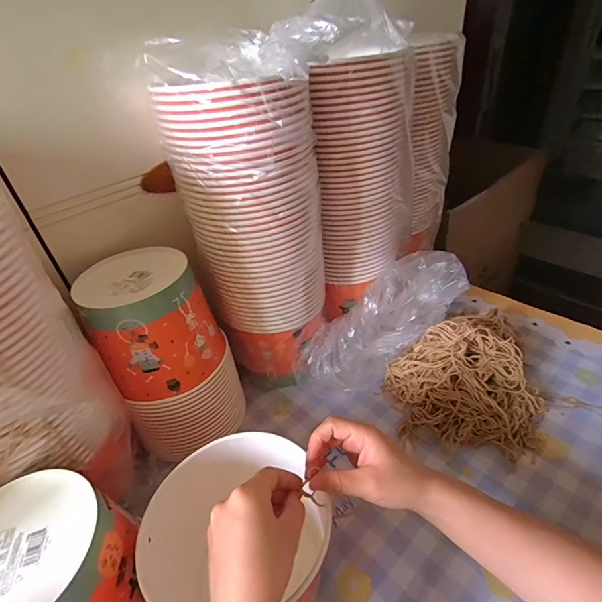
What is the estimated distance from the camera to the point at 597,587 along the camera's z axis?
31.1cm

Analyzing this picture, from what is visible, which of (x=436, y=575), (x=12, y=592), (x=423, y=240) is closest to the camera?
(x=12, y=592)

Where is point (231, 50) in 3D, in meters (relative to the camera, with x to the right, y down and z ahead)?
(-0.072, -0.257, 0.385)

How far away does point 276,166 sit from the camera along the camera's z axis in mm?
392

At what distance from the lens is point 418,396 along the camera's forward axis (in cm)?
53.3

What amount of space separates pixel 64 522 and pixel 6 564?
44mm

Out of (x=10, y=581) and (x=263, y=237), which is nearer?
(x=10, y=581)

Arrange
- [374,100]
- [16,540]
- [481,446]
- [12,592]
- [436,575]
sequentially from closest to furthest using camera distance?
1. [12,592]
2. [16,540]
3. [436,575]
4. [374,100]
5. [481,446]

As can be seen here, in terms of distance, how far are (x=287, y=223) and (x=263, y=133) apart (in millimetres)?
105

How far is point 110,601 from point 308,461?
0.19 metres

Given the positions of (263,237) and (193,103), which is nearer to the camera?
(193,103)

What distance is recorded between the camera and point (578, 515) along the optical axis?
1.399 feet

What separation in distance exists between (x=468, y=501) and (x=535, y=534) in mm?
64

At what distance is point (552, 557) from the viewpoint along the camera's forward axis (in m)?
0.32

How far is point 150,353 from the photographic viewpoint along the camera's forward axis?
42.0 cm

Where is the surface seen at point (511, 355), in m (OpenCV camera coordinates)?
(0.290, 0.075, 0.517)

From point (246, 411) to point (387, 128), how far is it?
0.45 metres

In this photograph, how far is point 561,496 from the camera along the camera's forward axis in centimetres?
44.5

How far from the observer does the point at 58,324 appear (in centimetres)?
35.2

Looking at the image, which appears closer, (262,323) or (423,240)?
(262,323)

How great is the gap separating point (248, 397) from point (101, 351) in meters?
0.25

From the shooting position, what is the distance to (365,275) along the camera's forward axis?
0.60 m

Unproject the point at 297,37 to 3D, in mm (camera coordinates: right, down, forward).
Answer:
(-3, -227, 324)
